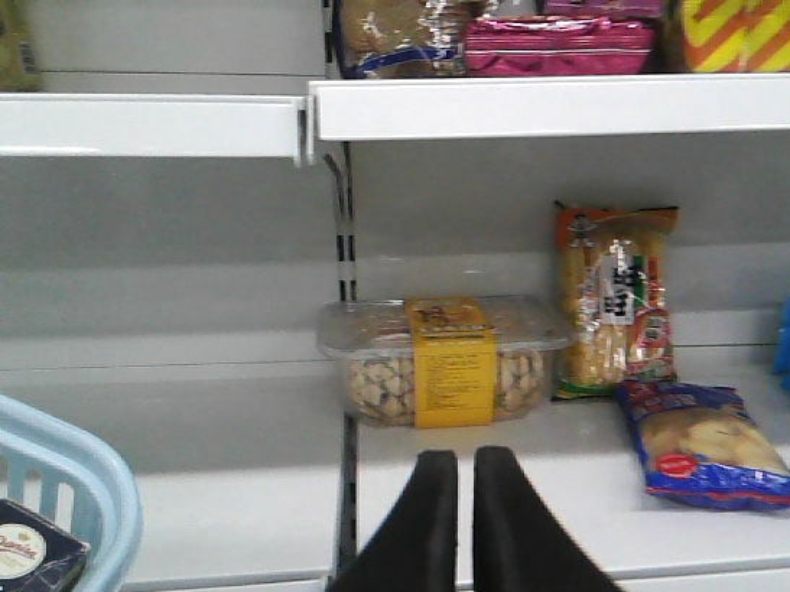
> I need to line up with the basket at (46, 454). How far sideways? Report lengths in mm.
left by 185mm
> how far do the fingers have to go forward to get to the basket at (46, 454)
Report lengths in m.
approx. 0.180m
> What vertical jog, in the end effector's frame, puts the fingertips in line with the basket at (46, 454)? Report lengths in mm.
down by 101mm
